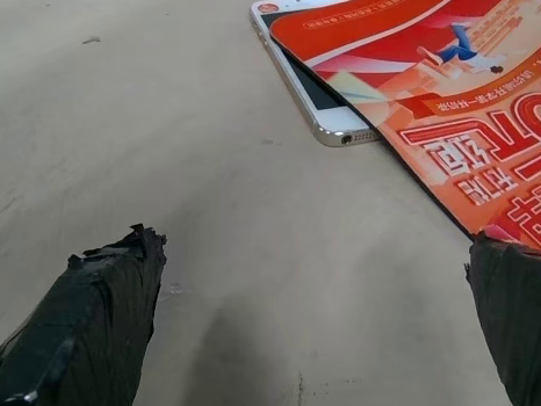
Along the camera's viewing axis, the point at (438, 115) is 18.6 cm out.
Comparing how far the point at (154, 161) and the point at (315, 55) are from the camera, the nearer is the point at (154, 161).
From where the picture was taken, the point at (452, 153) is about 17.2 cm away.
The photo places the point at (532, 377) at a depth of 7.2 cm.
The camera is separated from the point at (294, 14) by 24.2 cm.
